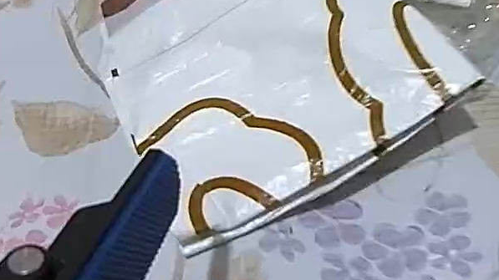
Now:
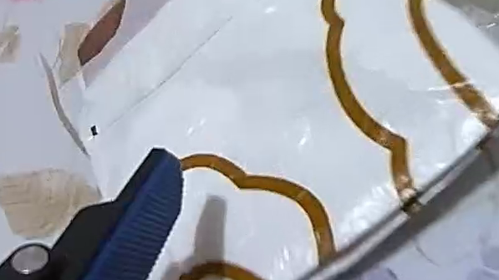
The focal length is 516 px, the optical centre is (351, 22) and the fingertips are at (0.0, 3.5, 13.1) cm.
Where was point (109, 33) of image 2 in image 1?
out of view
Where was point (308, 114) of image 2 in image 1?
[310, 76]
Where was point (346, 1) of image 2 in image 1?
out of view
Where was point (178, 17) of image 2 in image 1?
out of view
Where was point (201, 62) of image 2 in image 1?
[220, 29]
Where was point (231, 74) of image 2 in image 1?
[247, 40]
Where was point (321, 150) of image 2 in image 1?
[317, 105]
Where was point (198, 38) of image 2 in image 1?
[219, 10]
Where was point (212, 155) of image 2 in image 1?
[227, 100]
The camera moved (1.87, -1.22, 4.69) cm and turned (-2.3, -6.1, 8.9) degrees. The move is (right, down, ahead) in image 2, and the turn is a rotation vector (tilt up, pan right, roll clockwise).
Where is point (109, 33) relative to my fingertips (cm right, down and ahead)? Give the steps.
Match in image 1: out of view, so can't triangulate
Estimated depth ≈ 19.1 cm
Right of the camera ≈ -9.7 cm
Down from the camera ≈ 0.4 cm
From the fingertips = (right, down, depth) - fingertips = (-9.7, 0.4, 19.1) - (0.0, 3.5, 13.1) = (-9.7, -3.1, 6.0) cm
Is that point where the fingertips would close? no
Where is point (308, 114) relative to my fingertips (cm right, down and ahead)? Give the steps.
Match in image 1: (310, 76)
Lens distortion: small
Without the rotation = (310, 76) rotated by (2.3, 6.1, -8.9) degrees = (372, 57)
Parallax in x = 372 - 308 = 64 px
Pixels from centre = 372 - 351 = 21 px
Depth = (focal length * move right - pixels from centre * move ahead) / parallax = (516 * 1.87 - 21 * 4.69) / 64 = (964.92 - 98.49) / 64 = 866.43 / 64 = 13.5 cm
Right of the camera = (x - centre x) * depth / focal length = (308 - 351) * 13.5 / 516 = -1.1 cm
Down from the camera = (y - centre y) * depth / focal length = (114 - 22) * 13.5 / 516 = 2.4 cm
From the fingertips = (right, down, depth) - fingertips = (-1.1, 2.4, 13.5) - (0.0, 3.5, 13.1) = (-1.1, -1.1, 0.4) cm
Is that point where the fingertips would close? maybe
